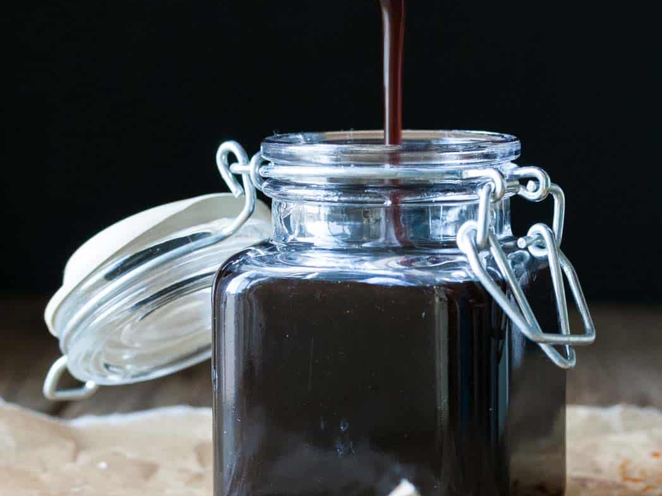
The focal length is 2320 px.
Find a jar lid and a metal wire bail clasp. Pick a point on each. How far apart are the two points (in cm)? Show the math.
Jar lid: pixel (151, 286), depth ≈ 56.5 cm
Metal wire bail clasp: pixel (537, 246), depth ≈ 56.4 cm
Difference in the image plane ≈ 9.4 cm
Depth difference = 56.5 − 56.4 = 0.1 cm
Straight-line distance = √(difference in the image plane² + depth difference²) = √(9.4² + 0.1²) = 9.4 cm
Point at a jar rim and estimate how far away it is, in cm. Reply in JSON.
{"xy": [391, 155], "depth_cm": 53.2}
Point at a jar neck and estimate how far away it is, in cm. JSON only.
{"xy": [376, 222], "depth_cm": 53.9}
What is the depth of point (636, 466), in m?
0.634
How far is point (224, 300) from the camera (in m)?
0.533
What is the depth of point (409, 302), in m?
0.512
